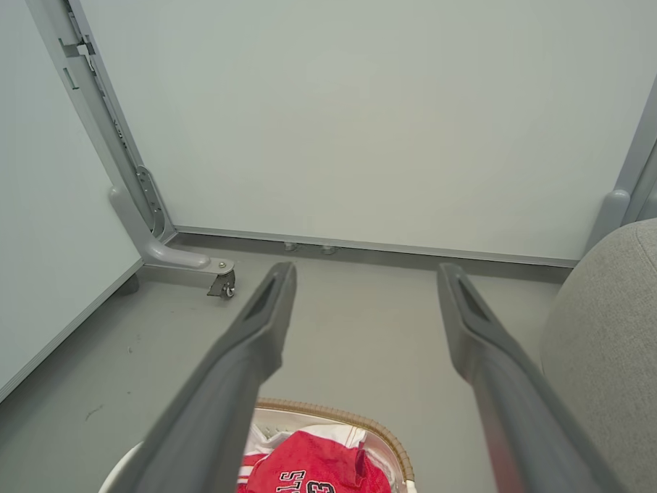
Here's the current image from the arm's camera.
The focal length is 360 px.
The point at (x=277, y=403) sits 40.7 centimeters from the camera.
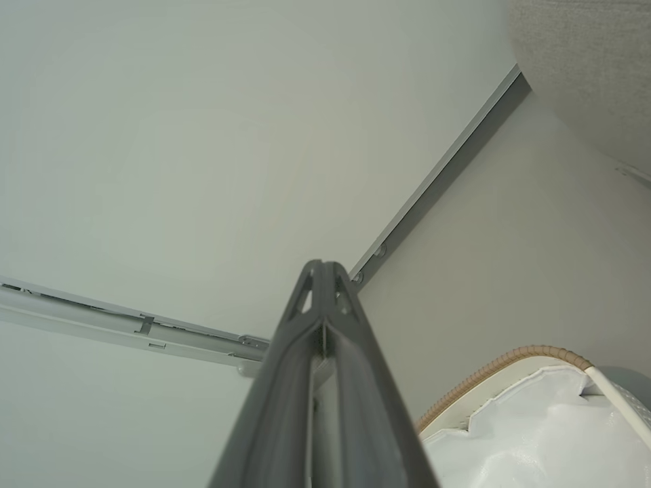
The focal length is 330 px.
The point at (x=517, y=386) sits 36.7 centimeters from the camera.
